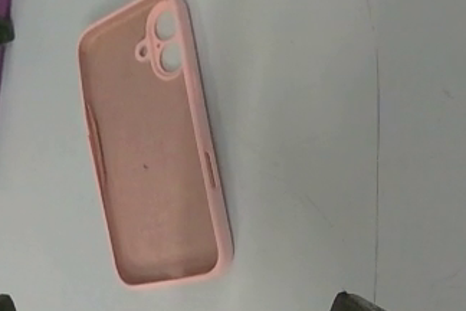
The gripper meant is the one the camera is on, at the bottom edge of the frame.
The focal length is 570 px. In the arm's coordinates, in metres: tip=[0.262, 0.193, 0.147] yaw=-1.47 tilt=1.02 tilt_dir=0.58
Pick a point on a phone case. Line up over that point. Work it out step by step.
Phone case: pixel (151, 149)
Going straight down, the gripper lands at: (342, 261)
Error right in the picture ≈ -0.109 m
Error up in the picture ≈ 0.059 m
Picture right, in the arm's axes = (cos(yaw), sin(yaw)) = (cos(-1.47), sin(-1.47)) = (0.101, -0.995)
Picture up, in the arm's axes = (-sin(yaw), cos(yaw)) = (0.995, 0.101)
Move = error right * picture right + error up * picture up = -0.109 * (0.101, -0.995) + 0.059 * (0.995, 0.101) = (0.048, 0.114) m
Target = tip + move = (0.262, 0.193) + (0.048, 0.114) = (0.310, 0.307) m
Length of the move = sqrt(0.048^2 + 0.114^2) = 0.124 m
Lined up already (within 0.02 m)? 0.124 >= 0.02, so no
